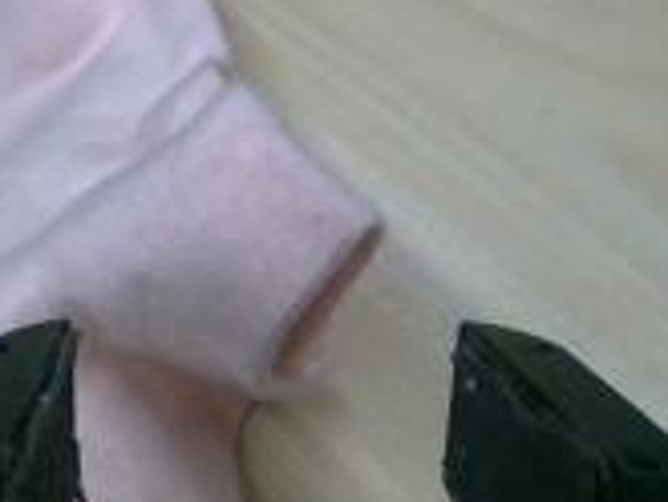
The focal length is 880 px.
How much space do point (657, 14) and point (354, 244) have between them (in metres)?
0.100

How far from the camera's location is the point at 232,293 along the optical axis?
12.9cm

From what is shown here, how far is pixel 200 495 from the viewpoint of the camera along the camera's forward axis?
14.2 cm

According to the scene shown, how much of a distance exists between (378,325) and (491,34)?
7.1 cm

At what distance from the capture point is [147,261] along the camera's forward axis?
12.9 cm

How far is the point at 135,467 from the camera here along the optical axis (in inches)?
5.42

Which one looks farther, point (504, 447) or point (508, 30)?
point (508, 30)

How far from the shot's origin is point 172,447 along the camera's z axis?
5.59 inches

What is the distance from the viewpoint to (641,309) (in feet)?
0.533

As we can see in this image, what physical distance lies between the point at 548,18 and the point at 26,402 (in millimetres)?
152

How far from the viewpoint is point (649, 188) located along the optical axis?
17.4 cm

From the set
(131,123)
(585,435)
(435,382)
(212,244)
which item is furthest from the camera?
(131,123)

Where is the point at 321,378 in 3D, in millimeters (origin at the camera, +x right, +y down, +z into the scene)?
(-3, 23, 157)

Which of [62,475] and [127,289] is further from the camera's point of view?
[127,289]

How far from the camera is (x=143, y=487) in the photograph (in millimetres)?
138

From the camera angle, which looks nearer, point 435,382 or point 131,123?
point 435,382

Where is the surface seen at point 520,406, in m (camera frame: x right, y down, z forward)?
(0.017, 0.015, 0.086)

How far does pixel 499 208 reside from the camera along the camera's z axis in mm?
175

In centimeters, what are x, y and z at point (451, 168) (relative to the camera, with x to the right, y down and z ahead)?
(2.2, -1.6, 18.0)

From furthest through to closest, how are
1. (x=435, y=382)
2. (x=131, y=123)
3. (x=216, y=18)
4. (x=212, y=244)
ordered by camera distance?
(x=216, y=18) → (x=131, y=123) → (x=435, y=382) → (x=212, y=244)

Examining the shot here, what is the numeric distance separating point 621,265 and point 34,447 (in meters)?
0.122

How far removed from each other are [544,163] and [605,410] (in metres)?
0.103
